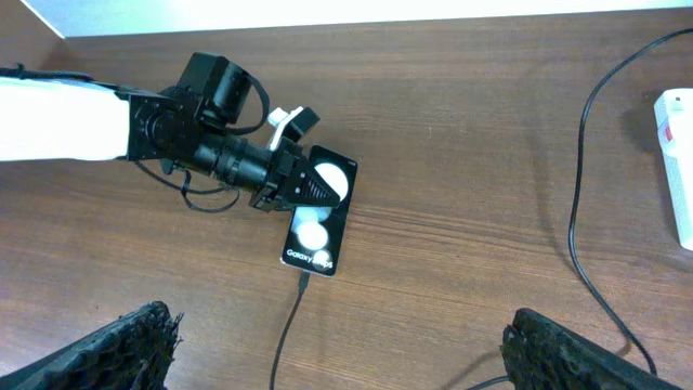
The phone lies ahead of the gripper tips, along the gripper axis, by 33.1 cm.
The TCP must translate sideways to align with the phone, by 3.4 cm to the left.
